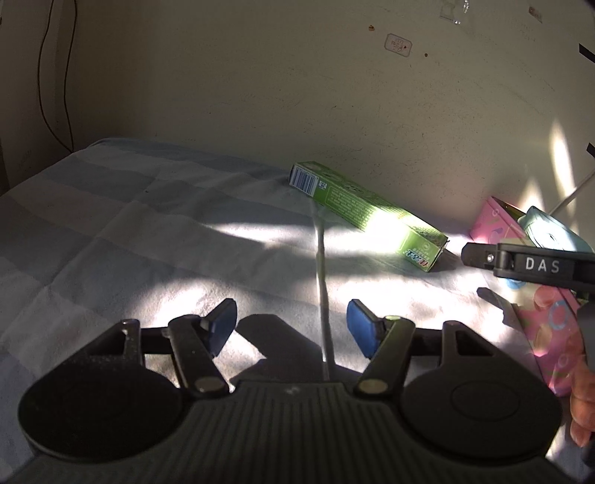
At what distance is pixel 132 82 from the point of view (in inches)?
12.72

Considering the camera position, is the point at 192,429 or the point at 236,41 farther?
the point at 236,41

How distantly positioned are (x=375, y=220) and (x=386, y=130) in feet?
0.474

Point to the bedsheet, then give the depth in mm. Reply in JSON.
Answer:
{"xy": [112, 223], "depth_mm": 207}

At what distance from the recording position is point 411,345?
8.4 centimetres

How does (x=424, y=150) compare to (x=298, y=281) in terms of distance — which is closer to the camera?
(x=298, y=281)

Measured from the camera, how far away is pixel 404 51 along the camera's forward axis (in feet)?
0.880

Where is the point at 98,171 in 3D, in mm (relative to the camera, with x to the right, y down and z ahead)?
(-234, -83, 272)

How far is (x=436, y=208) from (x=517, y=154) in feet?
0.566

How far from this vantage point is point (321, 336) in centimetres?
16.9

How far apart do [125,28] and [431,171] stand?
0.510 m

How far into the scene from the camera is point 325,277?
21.7 cm

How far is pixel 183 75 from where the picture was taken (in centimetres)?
31.8

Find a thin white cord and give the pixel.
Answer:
(322,283)

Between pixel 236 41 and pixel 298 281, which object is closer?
pixel 298 281

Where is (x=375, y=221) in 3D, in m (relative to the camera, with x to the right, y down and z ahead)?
(0.088, -0.019, 0.278)

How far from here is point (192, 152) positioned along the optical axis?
365mm

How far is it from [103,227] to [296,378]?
0.645ft

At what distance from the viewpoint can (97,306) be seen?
143mm
